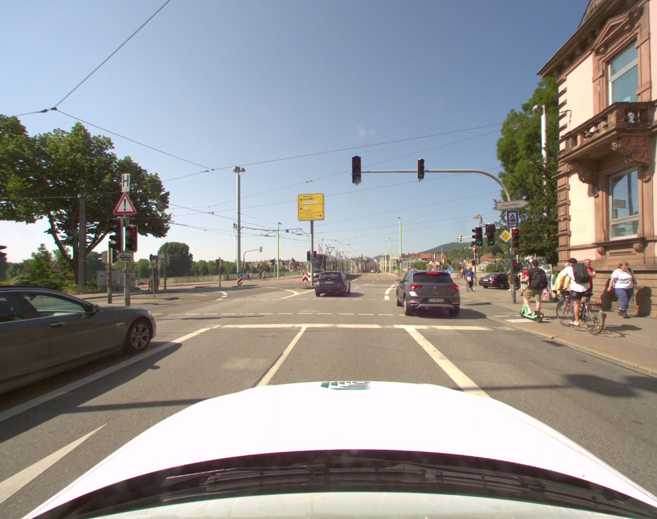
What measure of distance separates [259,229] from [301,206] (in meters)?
7.48

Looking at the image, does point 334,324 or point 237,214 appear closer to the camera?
point 334,324

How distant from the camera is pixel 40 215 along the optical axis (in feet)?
92.5

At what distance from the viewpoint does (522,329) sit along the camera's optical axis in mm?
7564

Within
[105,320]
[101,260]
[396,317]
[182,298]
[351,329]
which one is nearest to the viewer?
[105,320]

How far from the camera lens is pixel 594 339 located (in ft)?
20.0

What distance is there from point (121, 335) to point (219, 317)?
15.7 feet

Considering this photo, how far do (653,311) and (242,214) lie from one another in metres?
32.6

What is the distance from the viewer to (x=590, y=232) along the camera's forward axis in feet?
35.4

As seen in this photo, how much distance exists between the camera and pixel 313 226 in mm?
26636

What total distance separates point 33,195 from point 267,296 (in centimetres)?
1990

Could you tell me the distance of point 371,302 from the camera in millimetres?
13956

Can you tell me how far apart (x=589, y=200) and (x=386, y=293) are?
11.3 meters

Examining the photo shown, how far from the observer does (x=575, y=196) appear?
1158 cm

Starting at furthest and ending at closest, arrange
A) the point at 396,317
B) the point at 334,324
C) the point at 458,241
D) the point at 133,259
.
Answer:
1. the point at 458,241
2. the point at 133,259
3. the point at 396,317
4. the point at 334,324

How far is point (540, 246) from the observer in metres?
15.7

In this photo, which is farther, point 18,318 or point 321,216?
point 321,216

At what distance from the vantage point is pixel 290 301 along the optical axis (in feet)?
47.8

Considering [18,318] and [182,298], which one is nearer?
[18,318]

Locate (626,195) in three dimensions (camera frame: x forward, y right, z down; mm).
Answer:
(11586, 11969, -2543)

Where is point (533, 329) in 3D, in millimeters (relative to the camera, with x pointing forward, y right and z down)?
(7394, 5241, 1768)

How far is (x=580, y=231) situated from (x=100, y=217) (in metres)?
34.5

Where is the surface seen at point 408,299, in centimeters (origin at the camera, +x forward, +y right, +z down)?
(941, 256, 126)
